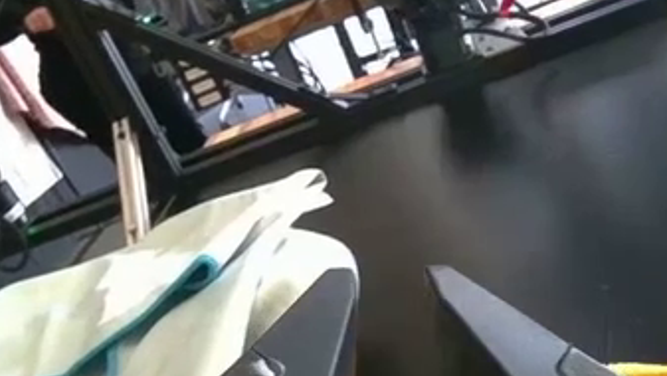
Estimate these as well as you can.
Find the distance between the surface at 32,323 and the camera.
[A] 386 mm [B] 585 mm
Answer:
A
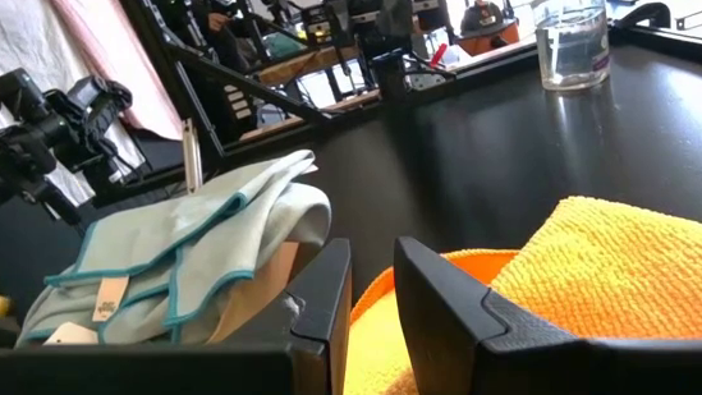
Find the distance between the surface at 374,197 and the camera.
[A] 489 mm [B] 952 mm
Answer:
A
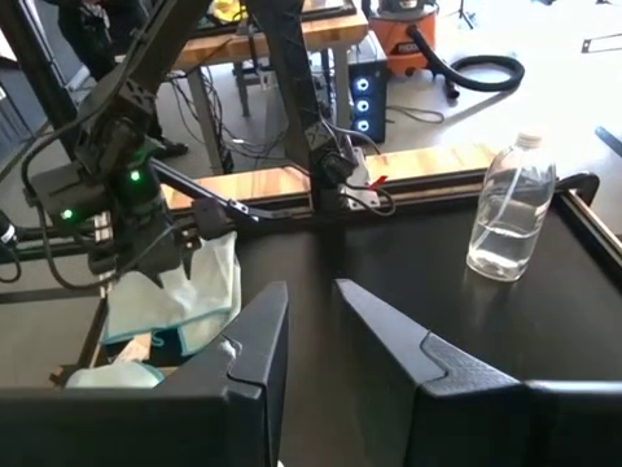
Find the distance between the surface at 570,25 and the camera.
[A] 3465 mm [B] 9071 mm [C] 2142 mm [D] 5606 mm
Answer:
A
